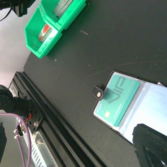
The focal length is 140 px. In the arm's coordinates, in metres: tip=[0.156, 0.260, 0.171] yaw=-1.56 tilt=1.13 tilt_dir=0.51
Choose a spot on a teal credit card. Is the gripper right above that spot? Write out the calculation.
Teal credit card: pixel (117, 99)
Going straight down, the gripper lands at: (149, 141)
Error right in the image ~ -0.032 m
Error up in the image ~ 0.072 m
Image right, in the arm's axes = (cos(yaw), sin(yaw)) = (cos(-1.56), sin(-1.56)) = (0.011, -1.000)
Image up, in the arm's axes = (-sin(yaw), cos(yaw)) = (1.000, 0.011)
Move = error right * image right + error up * image up = -0.032 * (0.011, -1.000) + 0.072 * (1.000, 0.011) = (0.072, 0.033) m
New position = tip + move = (0.156, 0.260) + (0.072, 0.033) = (0.228, 0.293) m
Distance to move = sqrt(0.072**2 + 0.033**2) = 0.079 m
Lined up (within 0.02 m)? 0.079 >= 0.02, so no
